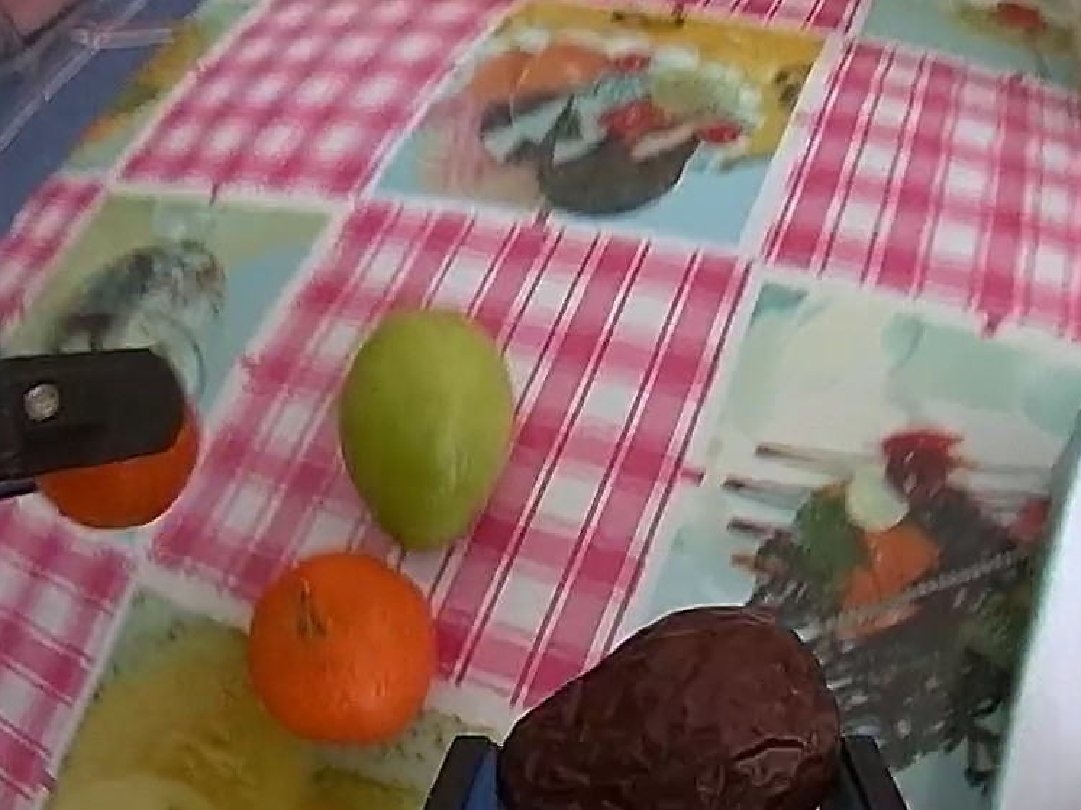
From this camera angle, which side of the dark wrinkled avocado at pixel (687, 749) should you search to find the green fruit at pixel (429, 403): left or right?
left

In a y-up frame laid over the photo, is the y component of the offset vector from the green fruit at pixel (429, 403) toward the dark wrinkled avocado positive or negative?
negative

Explaining to a person looking back at the camera: is the dark wrinkled avocado on their right or left relative to the green fruit at pixel (429, 403)?
left

Of the statements the green fruit at pixel (429, 403) is nearer or the dark wrinkled avocado is nearer, regarding closeness to the lens, which one is an error?
the green fruit is nearer

